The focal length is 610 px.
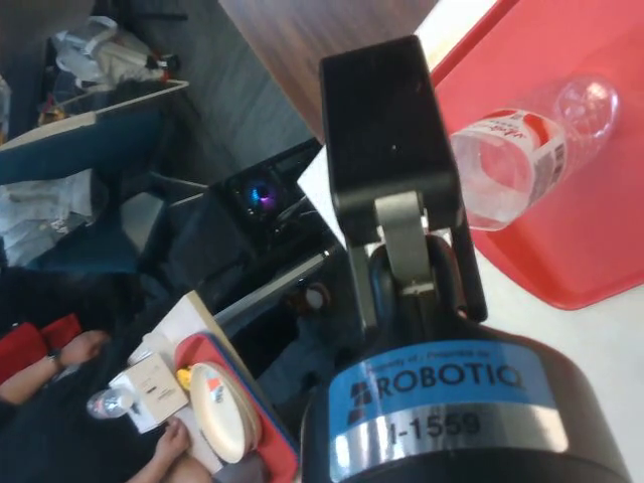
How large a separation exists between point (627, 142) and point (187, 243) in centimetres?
140.7

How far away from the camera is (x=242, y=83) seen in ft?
6.694

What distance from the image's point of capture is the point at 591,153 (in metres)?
0.472

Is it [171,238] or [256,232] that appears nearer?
[256,232]

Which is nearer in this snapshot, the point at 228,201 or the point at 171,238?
the point at 228,201

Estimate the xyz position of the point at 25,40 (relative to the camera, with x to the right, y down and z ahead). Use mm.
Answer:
(-824, -584, 1704)

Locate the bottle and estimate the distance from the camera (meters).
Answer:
(513, 166), 0.384 meters

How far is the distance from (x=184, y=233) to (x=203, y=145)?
72.7 cm

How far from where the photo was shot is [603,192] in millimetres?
519

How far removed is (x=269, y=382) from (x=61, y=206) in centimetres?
125.5

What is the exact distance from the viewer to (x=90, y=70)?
6.886ft

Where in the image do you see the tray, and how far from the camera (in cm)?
(594,232), 54.0 cm

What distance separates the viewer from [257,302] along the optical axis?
1593 mm

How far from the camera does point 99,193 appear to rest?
198.6 cm

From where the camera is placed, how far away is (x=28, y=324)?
223.7 cm

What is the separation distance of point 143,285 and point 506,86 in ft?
8.277

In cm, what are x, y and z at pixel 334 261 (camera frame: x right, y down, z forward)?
(3.6, 3.1, 205.4)

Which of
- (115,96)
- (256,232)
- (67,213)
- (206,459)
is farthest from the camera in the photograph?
(115,96)

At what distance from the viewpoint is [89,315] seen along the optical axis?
2.461m
